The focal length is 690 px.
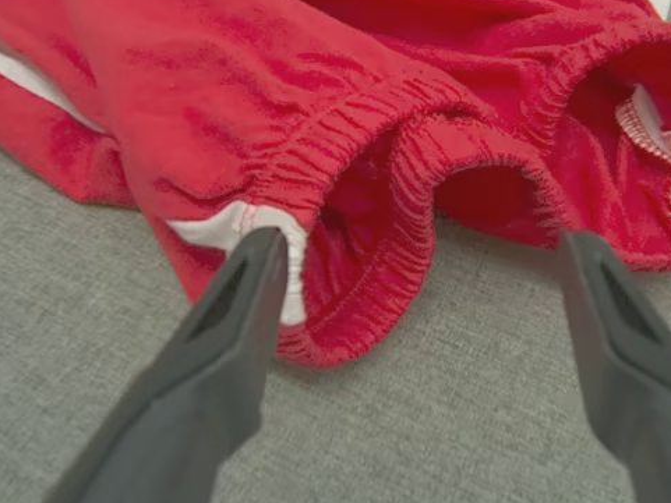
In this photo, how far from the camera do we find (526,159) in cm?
14.7

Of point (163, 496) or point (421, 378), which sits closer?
point (163, 496)

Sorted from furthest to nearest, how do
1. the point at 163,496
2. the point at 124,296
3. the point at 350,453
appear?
1. the point at 124,296
2. the point at 350,453
3. the point at 163,496

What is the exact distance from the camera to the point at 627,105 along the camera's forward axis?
198 millimetres

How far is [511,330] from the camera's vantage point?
17.2cm

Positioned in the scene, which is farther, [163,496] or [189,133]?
[189,133]

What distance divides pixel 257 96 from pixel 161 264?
0.179 ft

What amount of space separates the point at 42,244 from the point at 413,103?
0.111 meters

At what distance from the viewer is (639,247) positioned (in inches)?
6.99

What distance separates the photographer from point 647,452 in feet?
0.249

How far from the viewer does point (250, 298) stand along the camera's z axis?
0.094m

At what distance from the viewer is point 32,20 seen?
0.773 feet

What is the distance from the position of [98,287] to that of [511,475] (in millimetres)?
113

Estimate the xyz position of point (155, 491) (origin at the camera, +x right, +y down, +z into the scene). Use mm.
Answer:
(-17, 23, 71)

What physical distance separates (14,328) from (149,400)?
121 millimetres

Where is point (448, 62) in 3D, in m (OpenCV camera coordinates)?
(0.036, -0.060, 0.214)

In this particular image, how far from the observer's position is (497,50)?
220mm
